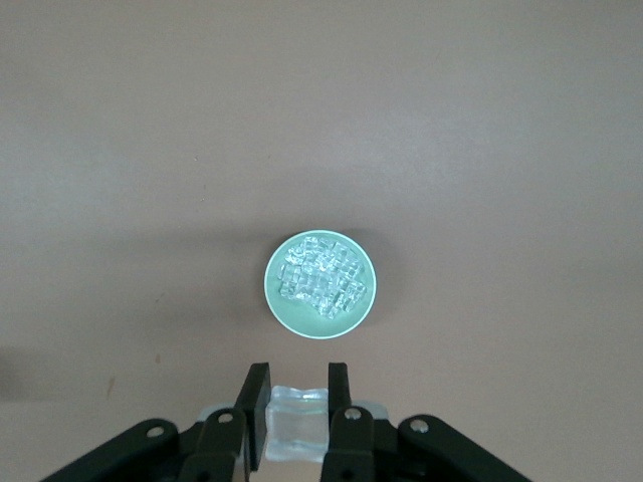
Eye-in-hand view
Find the distance between the spot at pixel (133, 381) and the camera. Tell me briefly.
Looks like 0.55m.
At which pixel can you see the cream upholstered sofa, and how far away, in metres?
This photo doesn't show any cream upholstered sofa.
Where in the image can you see a bowl?
(281, 301)
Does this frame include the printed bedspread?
no
